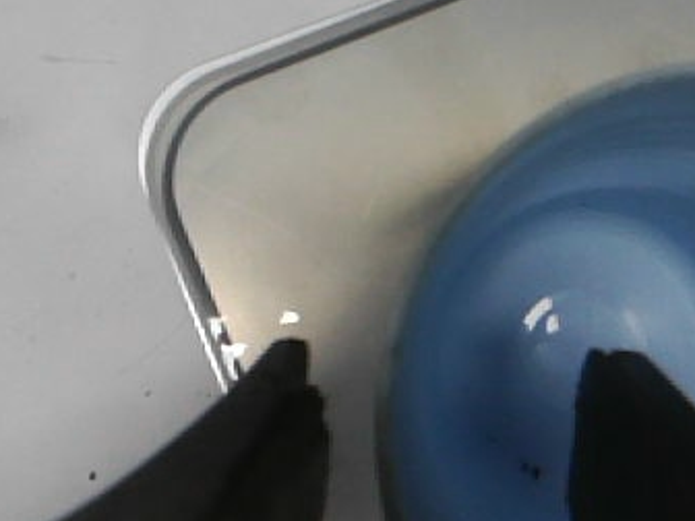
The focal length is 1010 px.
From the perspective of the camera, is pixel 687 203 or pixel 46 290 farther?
pixel 46 290

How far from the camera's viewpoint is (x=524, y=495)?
17.8cm

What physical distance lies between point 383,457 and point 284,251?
0.133ft

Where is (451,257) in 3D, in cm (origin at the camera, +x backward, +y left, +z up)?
(-17.8, -1.8, 0.0)

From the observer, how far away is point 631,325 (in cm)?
18.0

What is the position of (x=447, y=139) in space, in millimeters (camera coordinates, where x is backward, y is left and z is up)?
(-185, -18, 22)

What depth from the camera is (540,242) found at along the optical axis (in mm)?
179

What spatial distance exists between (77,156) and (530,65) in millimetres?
99

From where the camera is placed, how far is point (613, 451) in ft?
0.38

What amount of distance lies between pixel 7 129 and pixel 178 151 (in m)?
0.06

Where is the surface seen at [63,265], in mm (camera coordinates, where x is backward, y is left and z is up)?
(-223, 59, -1)

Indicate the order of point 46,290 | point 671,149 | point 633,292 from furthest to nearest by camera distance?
point 46,290
point 633,292
point 671,149

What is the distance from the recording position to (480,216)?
0.570 feet

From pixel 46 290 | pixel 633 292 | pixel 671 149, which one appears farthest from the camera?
pixel 46 290

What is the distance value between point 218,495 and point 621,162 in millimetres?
85

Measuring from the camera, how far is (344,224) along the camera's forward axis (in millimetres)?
186

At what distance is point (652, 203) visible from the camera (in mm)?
160

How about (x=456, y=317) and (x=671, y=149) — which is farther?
(x=456, y=317)

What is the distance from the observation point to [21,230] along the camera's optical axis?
0.22 m

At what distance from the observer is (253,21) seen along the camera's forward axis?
223mm

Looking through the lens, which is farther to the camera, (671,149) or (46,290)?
(46,290)

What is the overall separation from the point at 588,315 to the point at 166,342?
0.09 meters

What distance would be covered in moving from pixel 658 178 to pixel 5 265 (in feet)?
0.46
